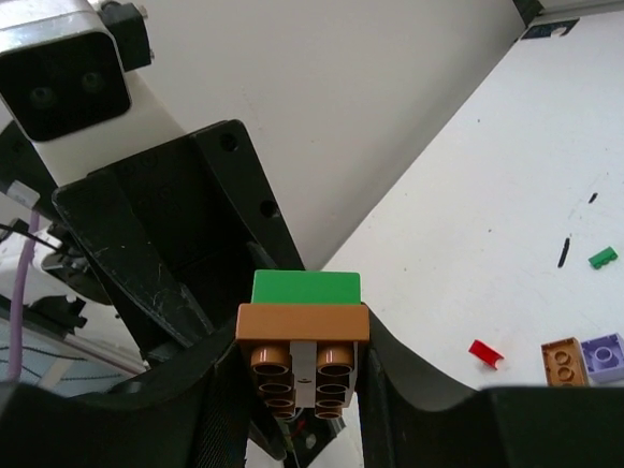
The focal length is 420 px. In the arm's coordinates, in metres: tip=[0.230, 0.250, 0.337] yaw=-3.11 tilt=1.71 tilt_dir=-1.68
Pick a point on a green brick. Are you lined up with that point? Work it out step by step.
Green brick: at (275, 287)
Going straight down, the gripper lands: below the image
Gap right in the image ≈ 0.013 m
Gap up in the image ≈ -0.017 m (measured in the arm's xy plane; from this camera angle, the point appears above the landing spot)
Image right, in the arm's axes = (cos(yaw), sin(yaw)) = (cos(-3.11), sin(-3.11)) = (-1.000, -0.032)
Image up, in the arm's axes = (-sin(yaw), cos(yaw)) = (0.032, -1.000)
Move = gap right × image right + gap up × image up = 0.013 × (-1.000, -0.032) + (-0.017) × (0.032, -1.000) = (-0.014, 0.017) m
Goal = tip + move = (0.230, 0.250) + (-0.014, 0.017) = (0.216, 0.267) m
Length of the move = √((-0.014)² + 0.017²) = 0.022 m
Lined up (within 0.02 m)? 0.022 ≥ 0.02, so no
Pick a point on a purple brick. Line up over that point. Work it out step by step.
Purple brick: at (607, 354)
Going straight down, the gripper lands: below the image
Gap right in the image ≈ 0.048 m
Gap up in the image ≈ 0.125 m
Image right, in the arm's axes = (cos(yaw), sin(yaw)) = (cos(-3.11), sin(-3.11)) = (-1.000, -0.032)
Image up, in the arm's axes = (-sin(yaw), cos(yaw)) = (0.032, -1.000)
Move = gap right × image right + gap up × image up = 0.048 × (-1.000, -0.032) + 0.125 × (0.032, -1.000) = (-0.044, -0.127) m
Goal = tip + move = (0.230, 0.250) + (-0.044, -0.127) = (0.186, 0.123) m
Length of the move = √((-0.044)² + (-0.127)²) = 0.134 m
Lined up before the move (within 0.02 m)? 0.134 ≥ 0.02, so no
